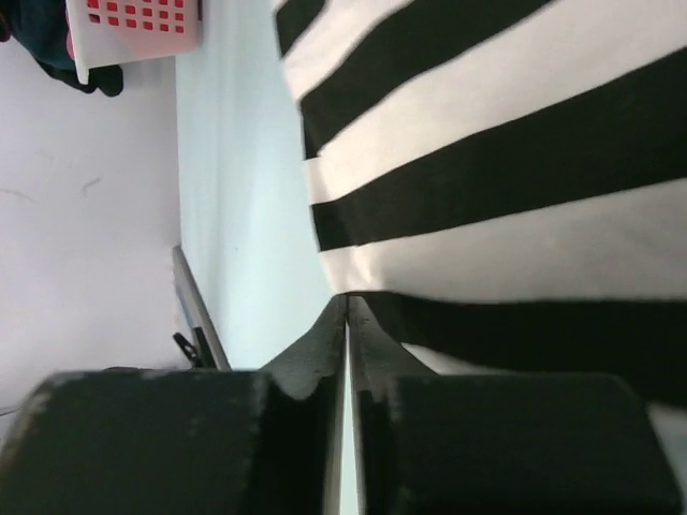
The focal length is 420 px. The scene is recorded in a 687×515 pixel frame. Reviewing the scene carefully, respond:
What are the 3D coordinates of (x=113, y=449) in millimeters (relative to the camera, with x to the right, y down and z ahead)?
(-23, 19, 41)

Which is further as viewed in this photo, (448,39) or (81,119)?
(81,119)

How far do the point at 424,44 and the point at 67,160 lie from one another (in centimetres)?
61.8

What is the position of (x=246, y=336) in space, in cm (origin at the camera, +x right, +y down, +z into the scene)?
(-9.8, 7.4, 41.9)

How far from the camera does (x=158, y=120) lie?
0.616 meters

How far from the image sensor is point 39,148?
563mm

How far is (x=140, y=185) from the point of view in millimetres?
648

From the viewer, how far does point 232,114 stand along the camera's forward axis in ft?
1.157

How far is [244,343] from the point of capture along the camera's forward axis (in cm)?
42.8

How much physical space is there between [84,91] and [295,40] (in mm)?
448

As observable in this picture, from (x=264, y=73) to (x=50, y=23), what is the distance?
11.33 inches

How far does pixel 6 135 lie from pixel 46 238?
15.6cm

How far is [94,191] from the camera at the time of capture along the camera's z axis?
0.623m

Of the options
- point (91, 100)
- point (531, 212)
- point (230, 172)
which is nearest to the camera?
point (531, 212)

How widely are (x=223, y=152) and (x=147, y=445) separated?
38.0 cm

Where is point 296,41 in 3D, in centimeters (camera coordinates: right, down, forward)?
(-2.6, -12.6, 23.0)

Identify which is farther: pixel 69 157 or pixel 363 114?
pixel 69 157

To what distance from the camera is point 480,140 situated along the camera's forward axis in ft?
0.424

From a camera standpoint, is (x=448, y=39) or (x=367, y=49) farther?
(x=367, y=49)

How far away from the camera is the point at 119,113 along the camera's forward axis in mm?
586

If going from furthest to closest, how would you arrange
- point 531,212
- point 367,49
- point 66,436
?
point 367,49 > point 531,212 > point 66,436

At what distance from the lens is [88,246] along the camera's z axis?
0.657 metres

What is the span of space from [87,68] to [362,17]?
300 millimetres
